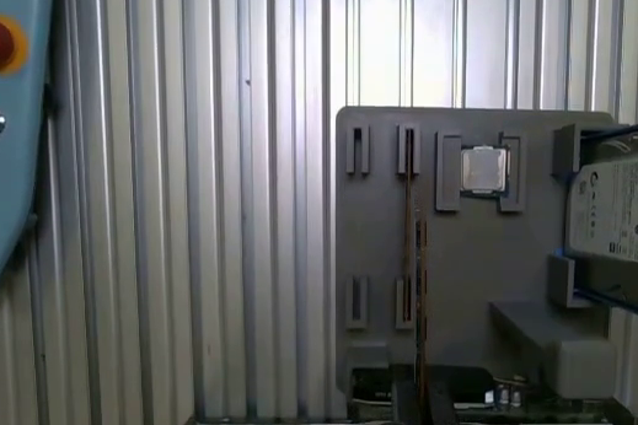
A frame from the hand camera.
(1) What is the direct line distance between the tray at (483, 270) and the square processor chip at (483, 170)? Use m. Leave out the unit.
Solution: 0.075
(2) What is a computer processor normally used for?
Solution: It carries out the instructions and calculations that make a computer run.
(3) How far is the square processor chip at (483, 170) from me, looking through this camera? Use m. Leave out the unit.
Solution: 0.349
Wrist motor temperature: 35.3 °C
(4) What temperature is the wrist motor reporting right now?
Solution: The wrist motor is reporting 35.3 °C.
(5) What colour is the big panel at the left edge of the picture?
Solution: The panel at the left edge is light blue.
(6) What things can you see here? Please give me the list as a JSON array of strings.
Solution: ["ribbed metal surface", "grey plastic holder", "square processor chip", "upright thin circuit boards", "hard drive", "light blue panel with a red and orange round part"]
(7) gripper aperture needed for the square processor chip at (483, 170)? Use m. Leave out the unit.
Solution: 0.031
